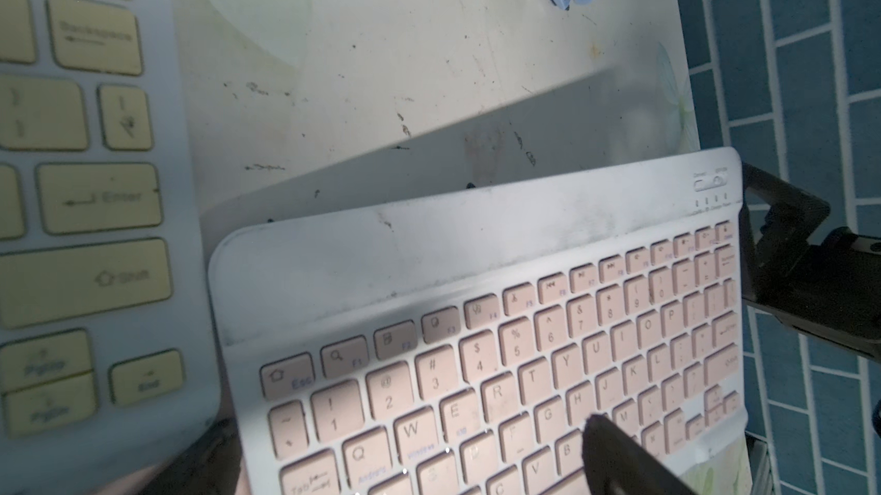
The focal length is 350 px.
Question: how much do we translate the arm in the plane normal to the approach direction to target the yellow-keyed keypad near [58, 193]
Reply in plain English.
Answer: To point right at the yellow-keyed keypad near [58, 193], I need to shift 0.074 metres to the left and 0.060 metres up.

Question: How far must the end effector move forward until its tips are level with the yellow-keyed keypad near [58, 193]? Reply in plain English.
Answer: For the fingertips to be even with the yellow-keyed keypad near [58, 193], the arm must advance 0.006 metres.

